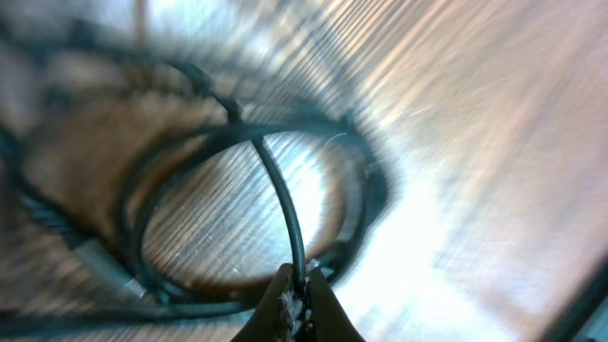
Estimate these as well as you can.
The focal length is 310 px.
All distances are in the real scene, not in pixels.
Between the spot at 395,228 and the spot at 427,106, the distance is 6.3 cm.
Seen from the camera, the spot at 427,106 lies at a depth of 14.4 cm.
How much farther the spot at 546,230 is than the spot at 42,19 from the camera: 12.9 cm.
The distance separating the spot at 54,320 and the spot at 42,19 is roughly 10.1 cm.
Looking through the camera, the spot at 292,125 is about 12.2 cm away.
The picture puts the spot at 54,320 at a depth of 11.0 cm.
